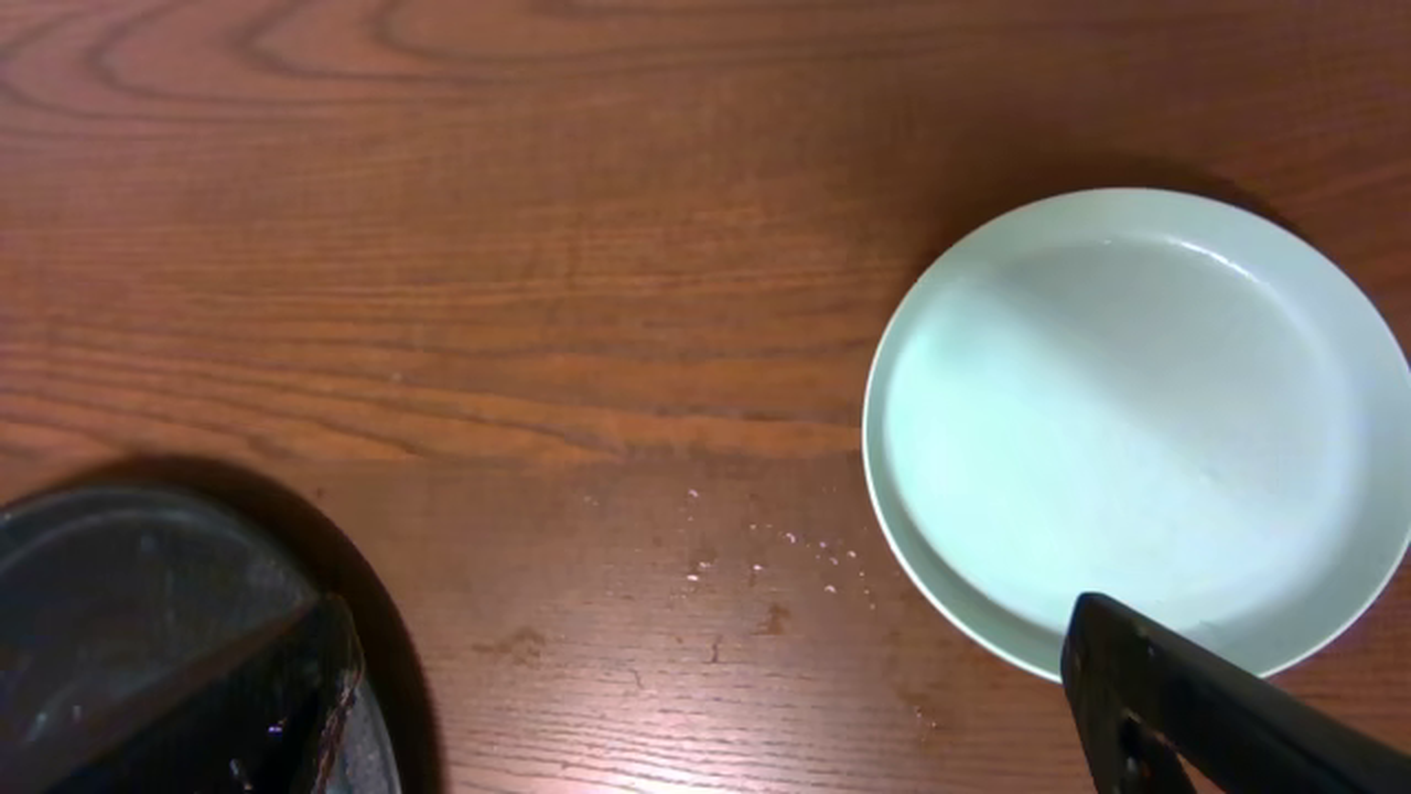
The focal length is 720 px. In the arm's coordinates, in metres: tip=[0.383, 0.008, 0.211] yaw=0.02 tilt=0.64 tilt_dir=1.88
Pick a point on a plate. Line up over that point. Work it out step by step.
Plate: at (1147, 420)
Spot straight below the gripper: (806, 567)
Gap right in the picture ≈ 0.136 m
Gap up in the picture ≈ 0.060 m
Picture right, in the arm's axes = (cos(yaw), sin(yaw)) = (cos(0.02), sin(0.02)) = (1.000, 0.020)
Picture up, in the arm's axes = (-sin(yaw), cos(yaw)) = (-0.020, 1.000)
Move = gap right × picture right + gap up × picture up = 0.136 × (1.000, 0.020) + 0.060 × (-0.020, 1.000) = (0.135, 0.063) m
Goal = tip + move = (0.383, 0.008) + (0.135, 0.063) = (0.518, 0.071) m
Length of the move = √(0.135² + 0.063²) = 0.149 m
Already lined up (within 0.02 m)? 0.149 ≥ 0.02, so no
